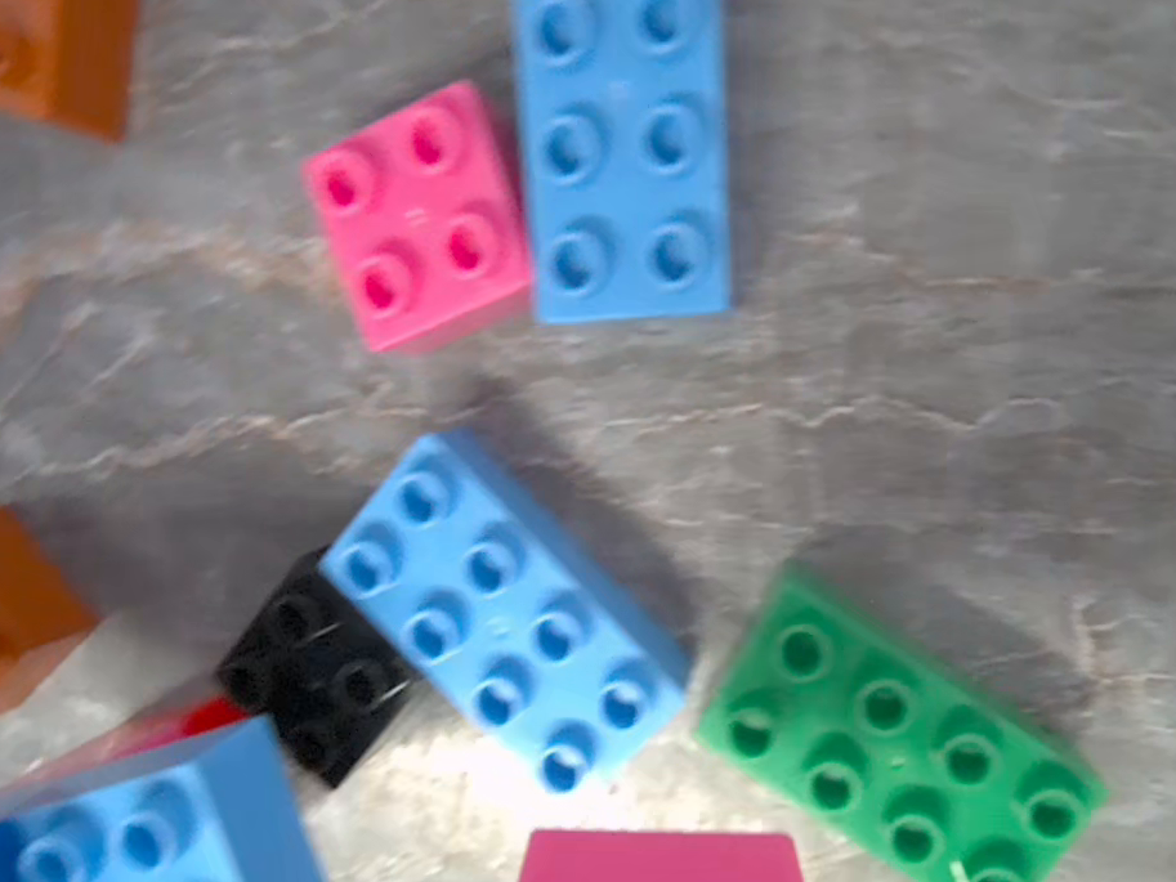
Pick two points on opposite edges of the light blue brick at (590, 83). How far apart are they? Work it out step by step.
Real size ≈ 3.3 cm
Opposite edges: (518, 86), (722, 78)
Size in the image = √((722 - 518)² + (86 - 78)²) = 204 px
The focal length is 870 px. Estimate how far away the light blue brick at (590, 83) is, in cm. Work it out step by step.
Distance = focal length × real size / size in the image = 870 × 3.3 / 204 = 14.1 cm
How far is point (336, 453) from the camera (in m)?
0.17
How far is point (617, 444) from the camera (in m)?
0.17
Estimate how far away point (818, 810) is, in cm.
14.7
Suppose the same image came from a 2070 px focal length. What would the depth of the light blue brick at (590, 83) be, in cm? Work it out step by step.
Distance = focal length × real size / size in the image = 2070 × 3.3 / 204 = 33.5 cm
